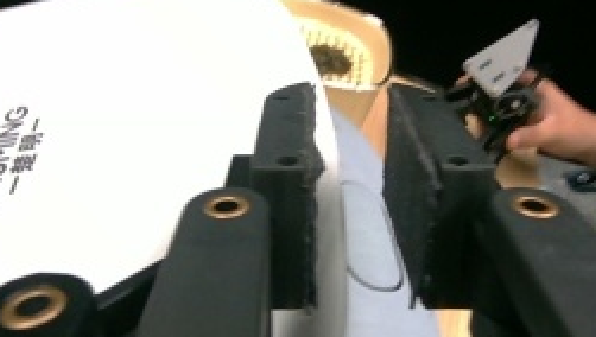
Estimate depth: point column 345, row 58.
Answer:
That's 50.4 centimeters.
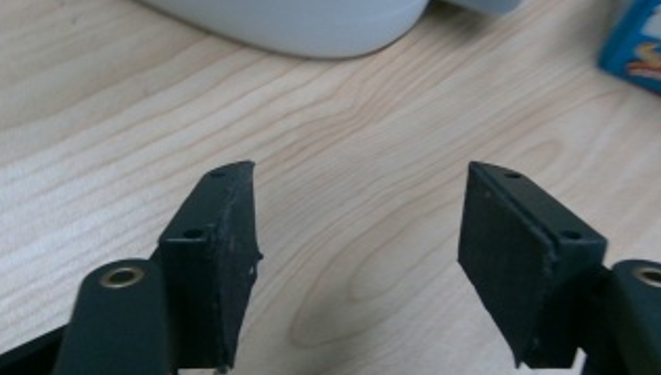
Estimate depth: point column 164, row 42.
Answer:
That's 17.9 centimeters.
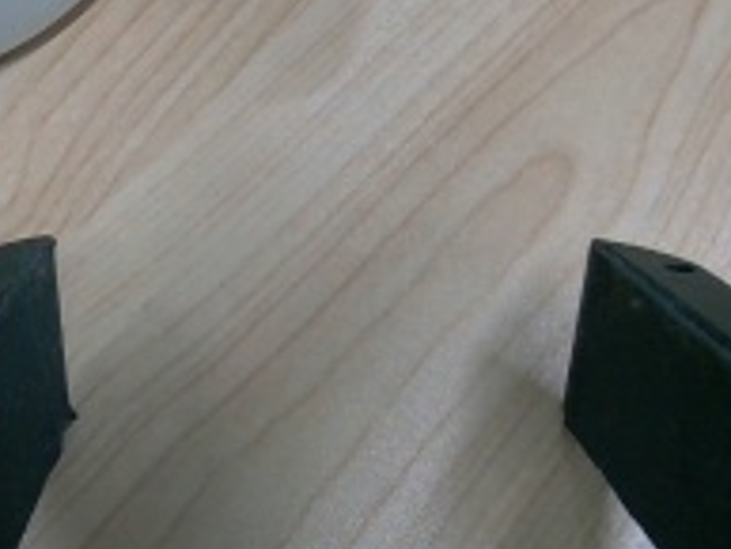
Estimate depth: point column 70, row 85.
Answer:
That's 12.6 centimeters.
